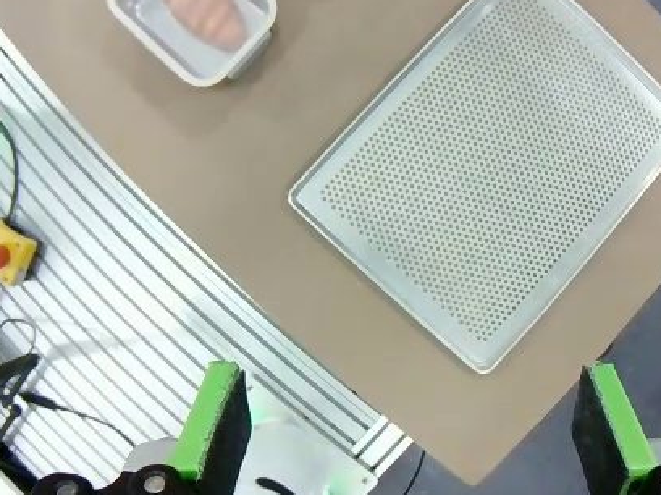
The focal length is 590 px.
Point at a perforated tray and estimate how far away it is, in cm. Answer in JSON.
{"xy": [490, 169], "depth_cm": 66.3}
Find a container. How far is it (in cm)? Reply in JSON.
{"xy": [202, 63], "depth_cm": 64.2}
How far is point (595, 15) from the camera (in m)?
0.672
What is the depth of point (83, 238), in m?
0.767
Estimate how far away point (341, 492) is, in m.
0.777
